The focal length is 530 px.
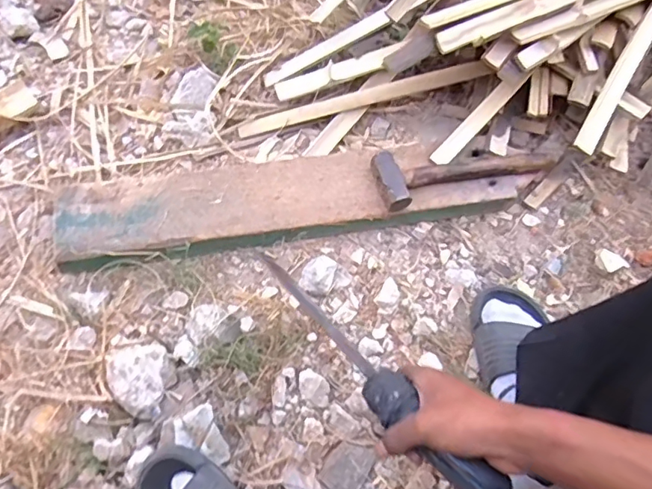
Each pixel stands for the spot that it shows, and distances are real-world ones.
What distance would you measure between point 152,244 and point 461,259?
45.0 cm

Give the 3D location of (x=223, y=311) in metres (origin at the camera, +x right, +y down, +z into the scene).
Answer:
(-0.139, 0.091, 0.711)

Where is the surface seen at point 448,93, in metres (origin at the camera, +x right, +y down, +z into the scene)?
(0.202, -0.251, 0.882)

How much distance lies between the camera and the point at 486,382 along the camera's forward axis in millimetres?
715

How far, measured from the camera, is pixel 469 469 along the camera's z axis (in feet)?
1.377

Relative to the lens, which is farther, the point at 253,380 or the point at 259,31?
the point at 259,31

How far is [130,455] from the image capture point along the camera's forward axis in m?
0.639

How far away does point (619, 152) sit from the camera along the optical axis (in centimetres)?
82.5

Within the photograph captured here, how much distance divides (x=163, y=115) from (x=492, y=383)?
615mm

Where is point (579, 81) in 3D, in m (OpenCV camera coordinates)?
(0.379, -0.244, 0.807)

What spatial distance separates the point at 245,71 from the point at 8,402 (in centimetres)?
58.8

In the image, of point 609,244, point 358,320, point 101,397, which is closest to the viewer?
point 101,397

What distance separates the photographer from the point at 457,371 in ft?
2.378

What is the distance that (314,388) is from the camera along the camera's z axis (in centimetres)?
70.1

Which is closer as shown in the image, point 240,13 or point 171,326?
point 171,326

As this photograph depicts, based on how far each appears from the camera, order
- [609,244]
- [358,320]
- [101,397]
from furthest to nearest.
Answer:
[609,244] → [358,320] → [101,397]

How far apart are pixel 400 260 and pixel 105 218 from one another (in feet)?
1.388

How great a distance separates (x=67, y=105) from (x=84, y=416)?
1.560ft

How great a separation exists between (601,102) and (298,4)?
1.648 ft

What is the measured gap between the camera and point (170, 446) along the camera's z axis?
624 mm

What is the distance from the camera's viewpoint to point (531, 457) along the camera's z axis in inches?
15.12

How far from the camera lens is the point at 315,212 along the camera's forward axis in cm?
73.9
